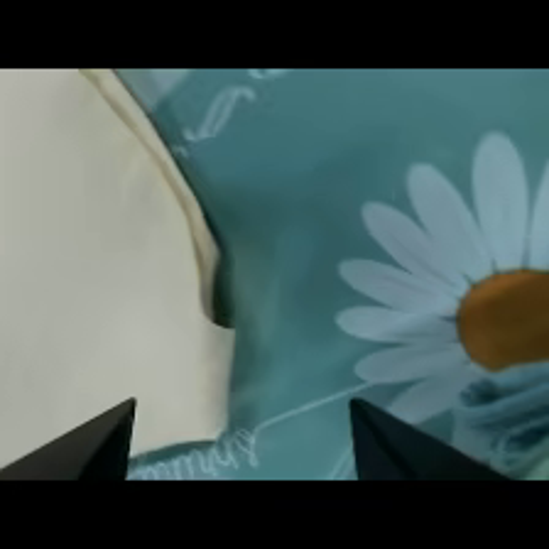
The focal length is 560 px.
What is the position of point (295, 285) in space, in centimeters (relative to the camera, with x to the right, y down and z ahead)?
(2.2, -0.8, 21.9)

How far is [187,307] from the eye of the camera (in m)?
0.242

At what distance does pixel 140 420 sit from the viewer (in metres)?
0.291

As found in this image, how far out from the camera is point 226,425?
0.264 metres

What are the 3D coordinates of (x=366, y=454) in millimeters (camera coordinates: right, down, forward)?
(41, 48, 178)

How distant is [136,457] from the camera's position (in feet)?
1.012

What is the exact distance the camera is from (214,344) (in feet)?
0.800

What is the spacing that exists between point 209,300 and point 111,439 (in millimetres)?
87

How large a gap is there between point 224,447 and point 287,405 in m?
0.046

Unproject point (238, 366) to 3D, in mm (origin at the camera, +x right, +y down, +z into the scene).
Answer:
(0, 27, 250)

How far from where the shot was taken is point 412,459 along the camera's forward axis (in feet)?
0.474

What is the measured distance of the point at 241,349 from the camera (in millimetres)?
246

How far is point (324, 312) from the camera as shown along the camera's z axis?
0.217 metres

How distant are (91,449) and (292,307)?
102 mm

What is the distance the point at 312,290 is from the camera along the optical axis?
8.50 inches
